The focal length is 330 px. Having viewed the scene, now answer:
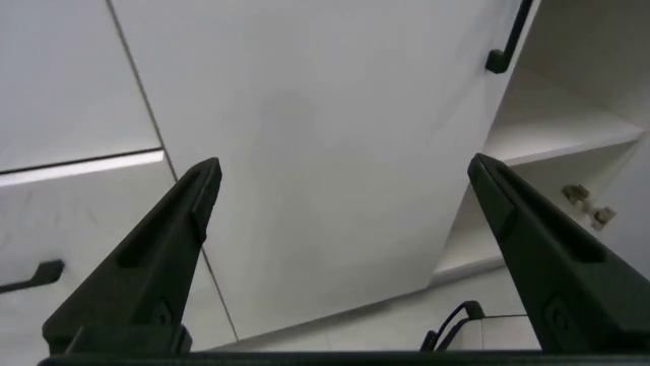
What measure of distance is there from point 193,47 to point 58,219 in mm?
216

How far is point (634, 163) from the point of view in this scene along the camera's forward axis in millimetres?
609

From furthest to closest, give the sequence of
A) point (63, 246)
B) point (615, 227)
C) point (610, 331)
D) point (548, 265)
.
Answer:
point (615, 227) > point (63, 246) > point (548, 265) > point (610, 331)

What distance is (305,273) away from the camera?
1.696 feet

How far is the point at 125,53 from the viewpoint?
262 millimetres

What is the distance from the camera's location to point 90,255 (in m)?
0.359

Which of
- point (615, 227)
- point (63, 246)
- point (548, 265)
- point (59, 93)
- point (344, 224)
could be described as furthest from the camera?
point (615, 227)

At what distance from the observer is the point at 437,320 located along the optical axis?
2.411 ft

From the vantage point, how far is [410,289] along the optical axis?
0.657 meters

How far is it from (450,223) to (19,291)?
1.896ft

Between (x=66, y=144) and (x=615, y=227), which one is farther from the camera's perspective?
(x=615, y=227)

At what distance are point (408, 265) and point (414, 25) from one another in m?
0.411

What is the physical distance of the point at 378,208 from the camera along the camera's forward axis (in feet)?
1.544

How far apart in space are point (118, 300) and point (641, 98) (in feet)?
2.654

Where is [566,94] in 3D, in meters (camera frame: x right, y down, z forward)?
(0.512, -0.196, 0.691)

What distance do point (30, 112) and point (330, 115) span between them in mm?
259

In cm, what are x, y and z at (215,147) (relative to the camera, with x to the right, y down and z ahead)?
(-10.7, -4.0, 33.5)

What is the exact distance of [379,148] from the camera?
0.400m

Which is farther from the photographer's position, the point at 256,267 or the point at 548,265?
the point at 256,267

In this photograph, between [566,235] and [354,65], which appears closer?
[566,235]

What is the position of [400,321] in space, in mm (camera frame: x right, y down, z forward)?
(173, 296, 731)

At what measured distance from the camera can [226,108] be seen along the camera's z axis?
0.313 metres

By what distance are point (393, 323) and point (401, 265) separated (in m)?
0.212
